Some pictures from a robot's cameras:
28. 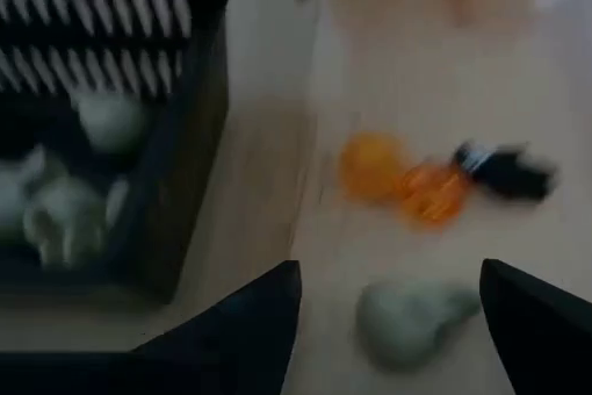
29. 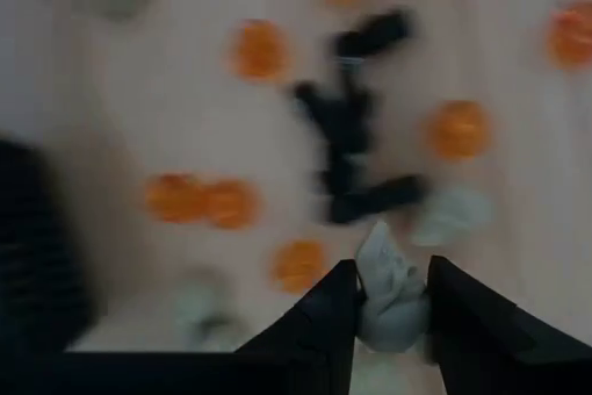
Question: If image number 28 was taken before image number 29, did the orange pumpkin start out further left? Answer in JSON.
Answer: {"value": "no"}

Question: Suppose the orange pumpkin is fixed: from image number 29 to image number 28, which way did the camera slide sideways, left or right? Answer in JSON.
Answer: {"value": "left"}

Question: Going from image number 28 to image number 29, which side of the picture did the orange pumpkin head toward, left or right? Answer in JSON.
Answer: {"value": "left"}

